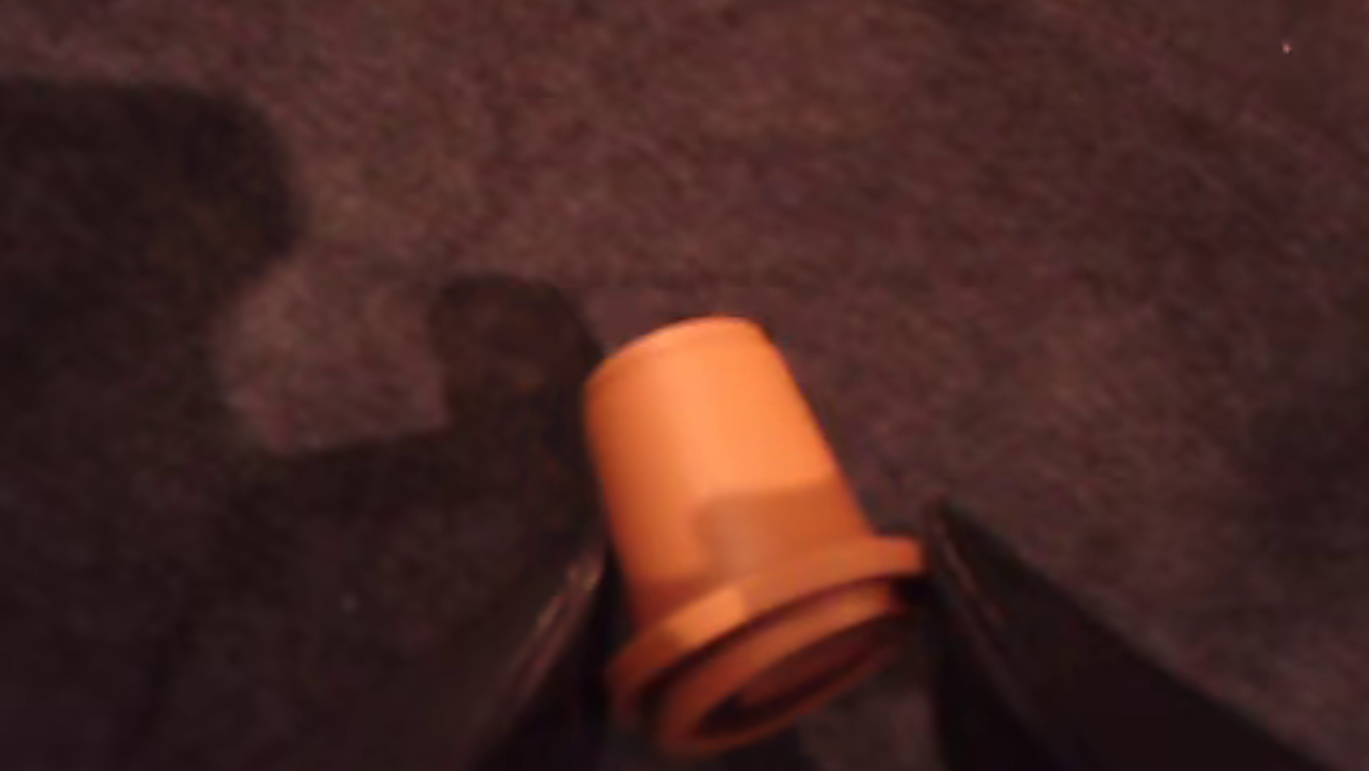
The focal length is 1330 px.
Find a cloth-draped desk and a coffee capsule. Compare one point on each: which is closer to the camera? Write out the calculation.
Cloth-draped desk: pixel (1174, 244), depth ≈ 21.7 cm
Coffee capsule: pixel (724, 538), depth ≈ 11.5 cm
Comparison: 11.5 < 21.7
Closer to the camera: coffee capsule
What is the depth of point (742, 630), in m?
0.11
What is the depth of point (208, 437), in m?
0.18
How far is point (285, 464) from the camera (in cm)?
17.9
